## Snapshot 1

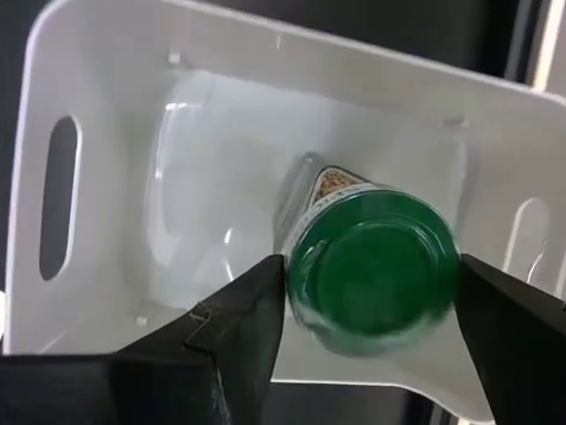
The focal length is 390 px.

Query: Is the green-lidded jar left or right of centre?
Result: Right.
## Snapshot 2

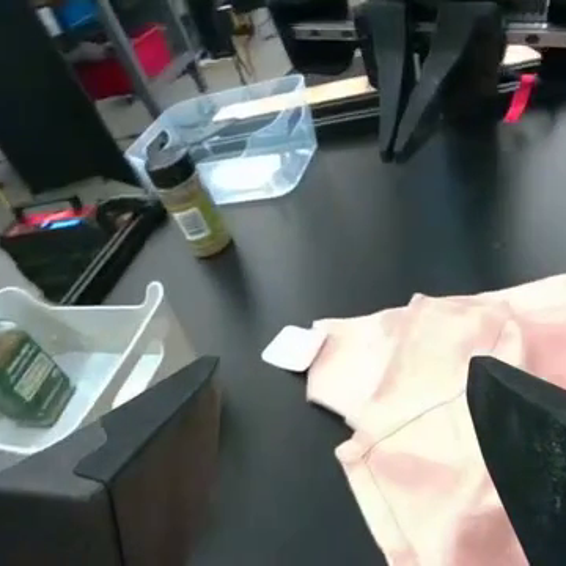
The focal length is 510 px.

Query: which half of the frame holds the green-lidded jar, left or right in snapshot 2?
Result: Left.
